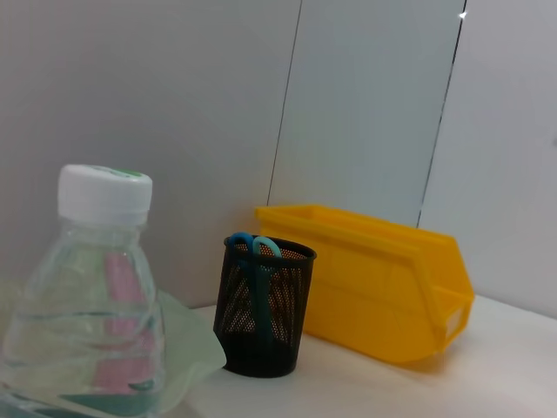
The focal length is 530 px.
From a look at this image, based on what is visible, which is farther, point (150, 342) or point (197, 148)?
point (197, 148)

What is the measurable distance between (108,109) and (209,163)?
129mm

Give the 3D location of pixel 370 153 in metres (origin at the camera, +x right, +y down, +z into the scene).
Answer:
(0.145, -0.085, 0.787)

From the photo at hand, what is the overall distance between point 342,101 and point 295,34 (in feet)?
0.42

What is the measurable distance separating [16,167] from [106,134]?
0.262ft

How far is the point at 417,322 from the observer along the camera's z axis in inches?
19.43

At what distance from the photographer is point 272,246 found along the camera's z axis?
0.43m

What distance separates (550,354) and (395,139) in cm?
37.1

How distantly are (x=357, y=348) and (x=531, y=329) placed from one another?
0.33m

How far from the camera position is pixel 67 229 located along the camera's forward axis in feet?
0.61

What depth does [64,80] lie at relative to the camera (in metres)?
0.42

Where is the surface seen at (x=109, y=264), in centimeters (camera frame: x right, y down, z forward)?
(-5.8, 1.9, 18.9)

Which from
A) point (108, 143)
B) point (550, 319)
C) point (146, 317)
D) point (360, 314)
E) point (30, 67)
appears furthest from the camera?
point (550, 319)

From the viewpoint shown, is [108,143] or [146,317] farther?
[108,143]

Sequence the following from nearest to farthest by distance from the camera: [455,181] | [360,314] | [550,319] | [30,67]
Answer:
[30,67] → [360,314] → [550,319] → [455,181]

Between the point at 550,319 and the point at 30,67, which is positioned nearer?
the point at 30,67

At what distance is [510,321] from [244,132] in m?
0.46

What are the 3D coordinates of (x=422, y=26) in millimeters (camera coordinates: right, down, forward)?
(229, -282, 815)

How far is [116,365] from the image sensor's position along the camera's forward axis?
0.627ft

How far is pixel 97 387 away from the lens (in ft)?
0.62

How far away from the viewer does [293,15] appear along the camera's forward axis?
23.73 inches

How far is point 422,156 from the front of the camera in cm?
91.1

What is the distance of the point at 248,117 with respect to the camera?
584 millimetres
